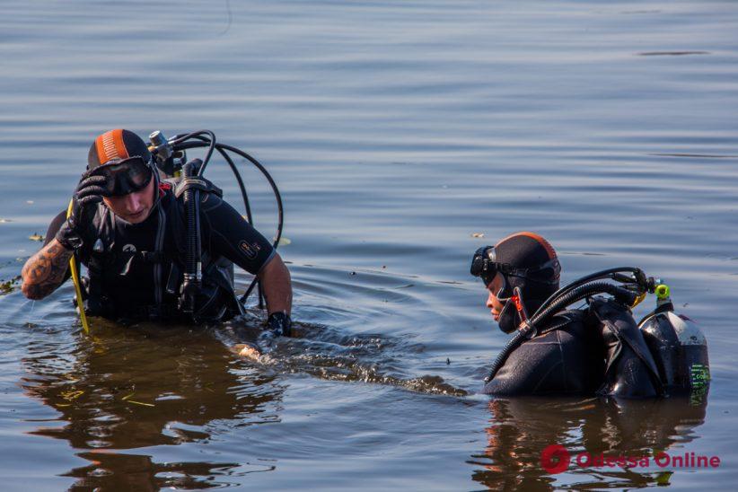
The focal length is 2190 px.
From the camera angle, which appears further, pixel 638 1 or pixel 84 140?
pixel 638 1

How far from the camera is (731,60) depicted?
103ft

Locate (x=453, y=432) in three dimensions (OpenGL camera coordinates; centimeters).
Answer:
(37, -81, -950)

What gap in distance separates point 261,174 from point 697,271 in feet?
20.9

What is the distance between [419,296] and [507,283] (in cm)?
460

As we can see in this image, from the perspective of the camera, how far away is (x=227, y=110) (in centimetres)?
2433

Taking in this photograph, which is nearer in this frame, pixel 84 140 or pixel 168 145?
pixel 168 145

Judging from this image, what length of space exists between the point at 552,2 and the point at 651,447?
37580mm

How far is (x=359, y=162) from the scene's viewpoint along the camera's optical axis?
67.9 ft

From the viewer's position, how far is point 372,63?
30281 mm

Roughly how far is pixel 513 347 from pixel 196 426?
4.75 feet

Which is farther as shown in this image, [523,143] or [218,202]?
[523,143]

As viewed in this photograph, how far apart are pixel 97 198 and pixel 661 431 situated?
9.99ft

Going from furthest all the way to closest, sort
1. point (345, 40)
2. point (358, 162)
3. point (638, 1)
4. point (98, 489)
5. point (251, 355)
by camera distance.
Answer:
point (638, 1)
point (345, 40)
point (358, 162)
point (251, 355)
point (98, 489)

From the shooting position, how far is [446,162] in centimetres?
2106

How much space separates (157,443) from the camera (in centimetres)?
913

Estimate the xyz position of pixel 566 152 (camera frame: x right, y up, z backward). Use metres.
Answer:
(1.96, 0.93, -21.69)

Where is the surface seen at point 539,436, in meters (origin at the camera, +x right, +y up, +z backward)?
(0.73, -0.82, -9.40)

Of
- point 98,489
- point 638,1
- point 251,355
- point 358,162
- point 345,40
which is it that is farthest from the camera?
point 638,1

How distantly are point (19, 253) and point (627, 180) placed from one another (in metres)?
6.26

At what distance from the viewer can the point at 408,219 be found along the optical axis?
1766cm

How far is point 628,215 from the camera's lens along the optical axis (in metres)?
17.7

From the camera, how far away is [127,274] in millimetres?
11844
